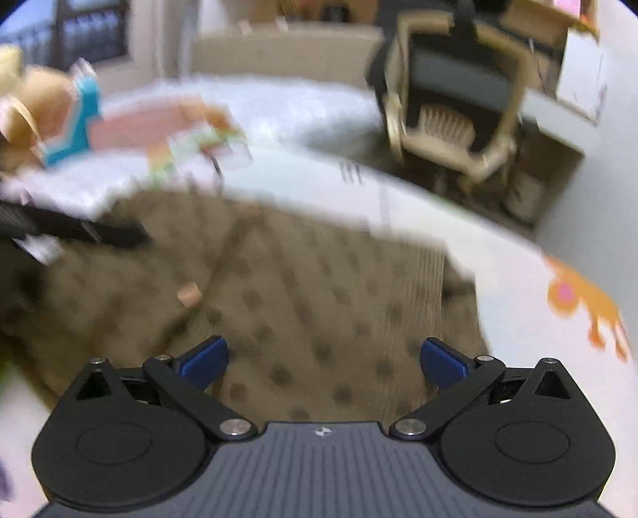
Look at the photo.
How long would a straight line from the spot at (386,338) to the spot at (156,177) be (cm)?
It comes to 38.1 centimeters.

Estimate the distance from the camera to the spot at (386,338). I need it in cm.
Depth: 14.9 centimeters.

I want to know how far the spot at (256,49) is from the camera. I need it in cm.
That's 131.7 centimeters.

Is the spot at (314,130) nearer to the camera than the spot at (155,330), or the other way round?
Going with the spot at (155,330).

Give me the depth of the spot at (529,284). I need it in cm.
I'd estimate 23.9 centimeters.

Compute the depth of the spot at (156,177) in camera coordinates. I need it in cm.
Maybe 36.0 centimeters.

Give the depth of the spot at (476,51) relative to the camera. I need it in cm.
Depth: 63.5 centimeters.

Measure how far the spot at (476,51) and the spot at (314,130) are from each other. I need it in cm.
My estimate is 61.2 centimeters.

